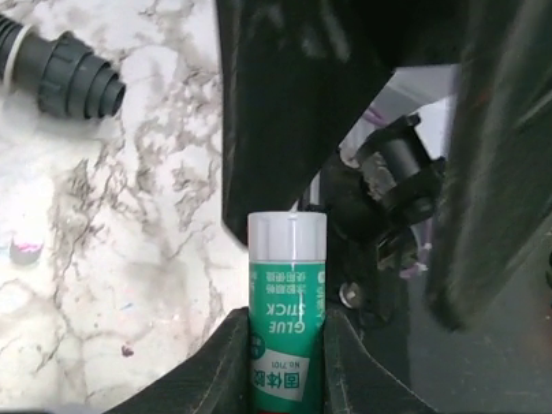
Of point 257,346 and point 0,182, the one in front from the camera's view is point 257,346.
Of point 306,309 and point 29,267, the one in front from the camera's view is point 306,309.
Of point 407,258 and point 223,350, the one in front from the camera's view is point 223,350.
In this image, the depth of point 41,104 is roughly 45.0 centimetres.
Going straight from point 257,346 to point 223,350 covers 2.1 centimetres.
